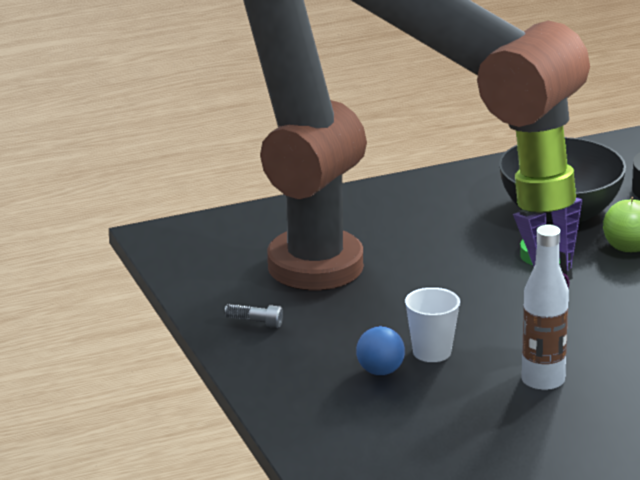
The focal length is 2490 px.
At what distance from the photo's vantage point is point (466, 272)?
145.80 inches

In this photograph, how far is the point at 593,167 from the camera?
3.903m

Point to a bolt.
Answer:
(256, 314)

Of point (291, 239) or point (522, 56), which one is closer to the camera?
point (522, 56)

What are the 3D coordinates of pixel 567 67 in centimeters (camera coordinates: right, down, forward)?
(33.1, -23.1, 333.6)

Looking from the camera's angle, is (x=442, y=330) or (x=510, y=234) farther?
(x=510, y=234)

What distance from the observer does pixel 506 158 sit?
3871 mm

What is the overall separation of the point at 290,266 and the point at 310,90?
271mm

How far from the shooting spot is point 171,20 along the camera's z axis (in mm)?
6737

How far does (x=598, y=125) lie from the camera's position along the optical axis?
6.135 metres

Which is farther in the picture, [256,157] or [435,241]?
[256,157]

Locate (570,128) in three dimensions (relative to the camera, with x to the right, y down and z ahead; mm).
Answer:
(615, -274, 6122)

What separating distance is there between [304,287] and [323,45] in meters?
2.980

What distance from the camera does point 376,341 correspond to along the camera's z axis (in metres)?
3.414

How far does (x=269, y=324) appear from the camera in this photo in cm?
355.6

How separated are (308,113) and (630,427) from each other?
65.5 centimetres

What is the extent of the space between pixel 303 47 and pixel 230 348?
1.442 feet

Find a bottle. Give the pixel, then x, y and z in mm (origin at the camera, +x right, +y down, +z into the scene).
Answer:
(545,316), at (304, 103, 3359)

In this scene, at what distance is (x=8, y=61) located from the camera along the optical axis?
6515mm
